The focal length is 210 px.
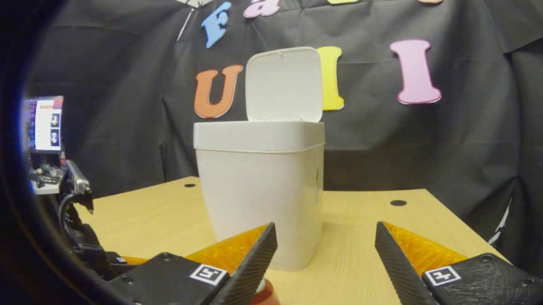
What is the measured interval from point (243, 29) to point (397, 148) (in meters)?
1.03

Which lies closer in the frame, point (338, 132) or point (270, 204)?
point (270, 204)

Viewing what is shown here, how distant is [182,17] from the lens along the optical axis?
44.73 inches

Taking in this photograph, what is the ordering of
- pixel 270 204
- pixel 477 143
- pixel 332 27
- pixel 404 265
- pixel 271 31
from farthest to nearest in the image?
1. pixel 271 31
2. pixel 332 27
3. pixel 477 143
4. pixel 270 204
5. pixel 404 265

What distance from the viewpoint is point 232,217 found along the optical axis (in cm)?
34.0

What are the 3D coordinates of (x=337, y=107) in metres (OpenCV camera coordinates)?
(0.247, -0.193, 0.732)

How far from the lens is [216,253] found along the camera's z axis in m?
0.11

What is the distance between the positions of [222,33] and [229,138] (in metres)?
1.07

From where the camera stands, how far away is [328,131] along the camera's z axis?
75.7 centimetres

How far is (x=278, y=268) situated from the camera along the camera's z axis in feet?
1.13

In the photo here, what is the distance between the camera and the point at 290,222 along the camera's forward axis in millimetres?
309

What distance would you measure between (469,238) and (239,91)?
1072 millimetres

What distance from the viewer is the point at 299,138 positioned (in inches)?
11.29

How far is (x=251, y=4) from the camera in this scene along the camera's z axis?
927 mm

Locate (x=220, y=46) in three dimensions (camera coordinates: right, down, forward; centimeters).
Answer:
(-33.9, -66.3, 102.0)

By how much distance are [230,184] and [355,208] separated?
17.36 inches

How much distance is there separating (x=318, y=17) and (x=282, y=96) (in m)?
0.65

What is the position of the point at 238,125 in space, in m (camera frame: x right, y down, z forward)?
(-0.050, -0.044, 0.297)

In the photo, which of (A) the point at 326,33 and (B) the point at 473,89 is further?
(A) the point at 326,33

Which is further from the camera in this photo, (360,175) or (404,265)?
(360,175)

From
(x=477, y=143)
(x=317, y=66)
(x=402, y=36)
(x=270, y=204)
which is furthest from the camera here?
(x=402, y=36)

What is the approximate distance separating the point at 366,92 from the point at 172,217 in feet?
2.74

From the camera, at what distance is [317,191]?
0.40 m
